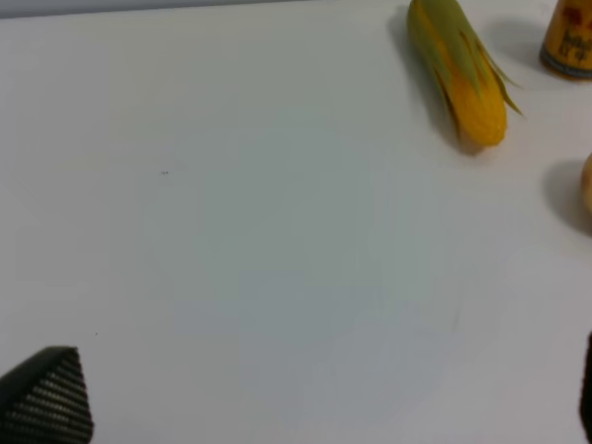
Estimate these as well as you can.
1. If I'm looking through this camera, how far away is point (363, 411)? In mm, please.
361 mm
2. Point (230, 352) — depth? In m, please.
0.386 m
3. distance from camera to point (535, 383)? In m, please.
0.370 m
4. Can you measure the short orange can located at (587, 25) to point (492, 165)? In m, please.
0.138 m
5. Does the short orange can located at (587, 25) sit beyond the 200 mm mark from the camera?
yes
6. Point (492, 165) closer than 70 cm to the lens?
yes
